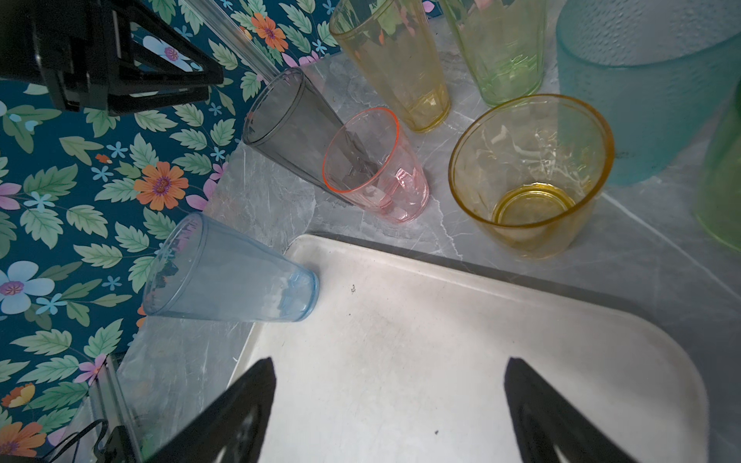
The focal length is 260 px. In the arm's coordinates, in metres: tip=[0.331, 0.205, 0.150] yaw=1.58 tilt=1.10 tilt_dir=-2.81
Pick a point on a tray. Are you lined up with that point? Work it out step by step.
Tray: pixel (392, 362)
Going straight down, the gripper lands at: (478, 380)
Offset right in the picture ≈ -0.074 m
Offset up in the picture ≈ 0.014 m
Picture right, in the arm's axes = (cos(yaw), sin(yaw)) = (cos(1.58), sin(1.58)) = (-0.009, 1.000)
Picture up, in the arm's axes = (-sin(yaw), cos(yaw)) = (-1.000, -0.009)
Move = offset right * picture right + offset up * picture up = -0.074 * (-0.009, 1.000) + 0.014 * (-1.000, -0.009) = (-0.013, -0.074) m
Target = tip + move = (0.331, 0.205) + (-0.013, -0.074) = (0.318, 0.131) m
Length of the move = sqrt((-0.013)^2 + (-0.074)^2) = 0.075 m
Lined up (within 0.02 m)? 0.075 >= 0.02, so no
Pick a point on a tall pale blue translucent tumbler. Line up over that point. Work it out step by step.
Tall pale blue translucent tumbler: pixel (217, 275)
Going straight down, the gripper lands at: (478, 380)
Offset right in the picture ≈ -0.165 m
Offset up in the picture ≈ 0.070 m
Picture right, in the arm's axes = (cos(yaw), sin(yaw)) = (cos(1.58), sin(1.58)) = (-0.009, 1.000)
Picture up, in the arm's axes = (-sin(yaw), cos(yaw)) = (-1.000, -0.009)
Move = offset right * picture right + offset up * picture up = -0.165 * (-0.009, 1.000) + 0.070 * (-1.000, -0.009) = (-0.069, -0.166) m
Target = tip + move = (0.331, 0.205) + (-0.069, -0.166) = (0.262, 0.039) m
Length of the move = sqrt((-0.069)^2 + (-0.166)^2) = 0.180 m
Lined up already (within 0.02 m)? 0.180 >= 0.02, so no
